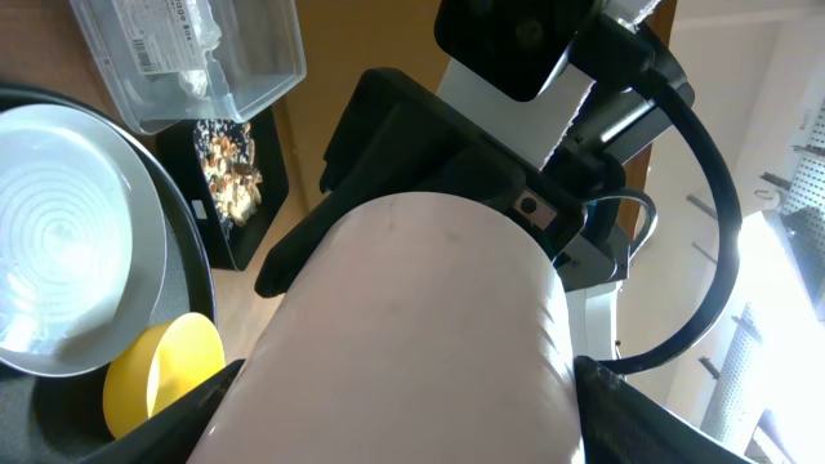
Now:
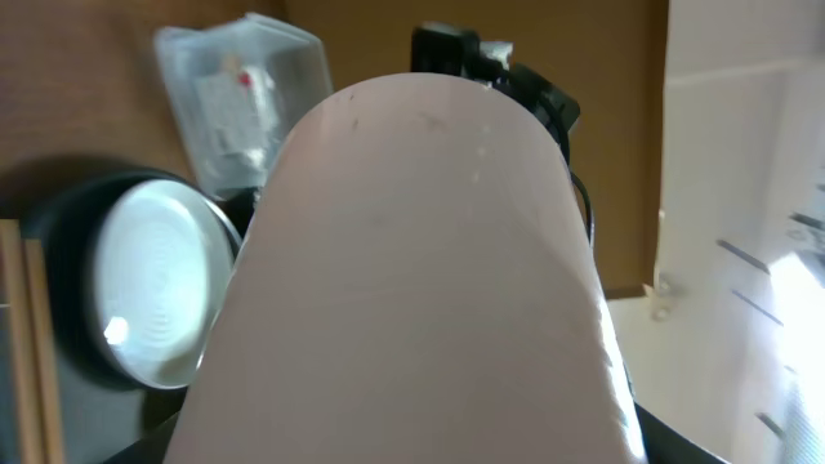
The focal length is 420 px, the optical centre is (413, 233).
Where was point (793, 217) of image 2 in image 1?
[763, 176]
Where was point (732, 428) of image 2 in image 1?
[676, 369]
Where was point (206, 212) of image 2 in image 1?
[126, 150]
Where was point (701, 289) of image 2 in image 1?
[667, 242]
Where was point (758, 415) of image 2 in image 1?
[700, 359]
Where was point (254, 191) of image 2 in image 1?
[198, 126]
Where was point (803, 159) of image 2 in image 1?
[783, 118]
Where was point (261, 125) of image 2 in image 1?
[195, 37]
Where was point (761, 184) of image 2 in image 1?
[738, 142]
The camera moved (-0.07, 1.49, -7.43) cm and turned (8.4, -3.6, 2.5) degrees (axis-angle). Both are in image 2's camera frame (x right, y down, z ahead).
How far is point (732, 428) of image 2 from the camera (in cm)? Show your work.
In image 1: (676, 369)
Lens distortion: small
Without the rotation = (676, 369) rotated by (-8.4, 3.6, -2.5) degrees = (740, 435)
Parallax in x = 740 - 732 = 8 px, too small to triangulate
Depth by eye ~ 325.1 cm
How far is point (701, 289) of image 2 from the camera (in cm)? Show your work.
In image 1: (667, 242)
Lens distortion: small
Without the rotation = (667, 242) rotated by (-8.4, 3.6, -2.5) degrees = (710, 294)
Parallax in x = 710 - 701 = 9 px, too small to triangulate
Depth by eye ~ 297.1 cm
